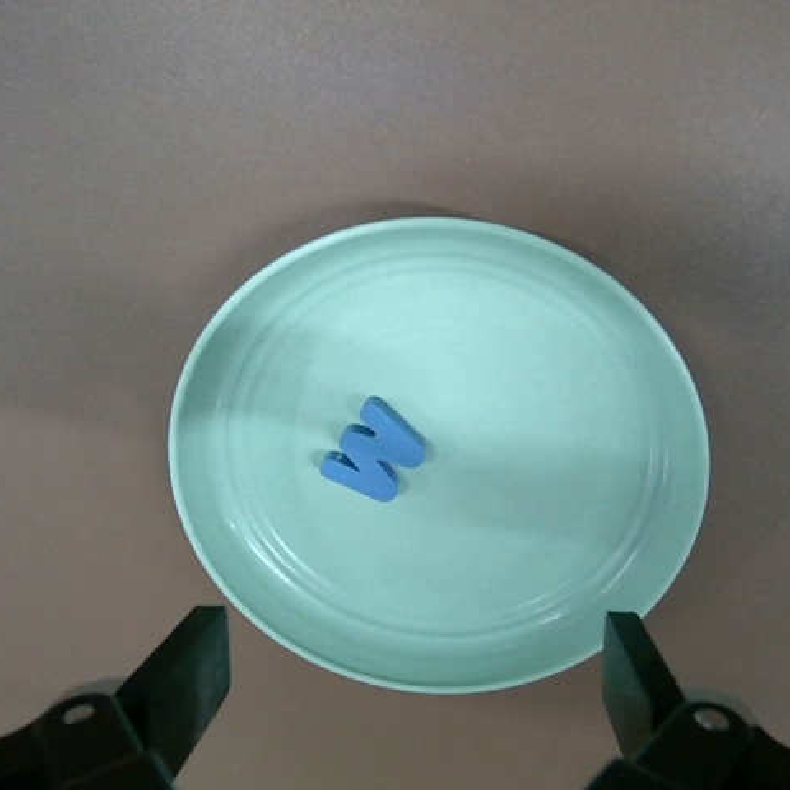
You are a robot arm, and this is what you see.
**Question:** Estimate the vertical offset, in the end effector's frame, from the end-effector axis to the mint green plate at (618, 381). No need to be exact. Say it as you would aloud.
**Answer:** Up six centimetres

**Question:** After going 5 centimetres forward, am I still short of the mint green plate? Write 1 for yes and 0 for no.
**Answer:** 1

**Question:** I'm aiming for the mint green plate: left or right from here?
**Answer:** Right

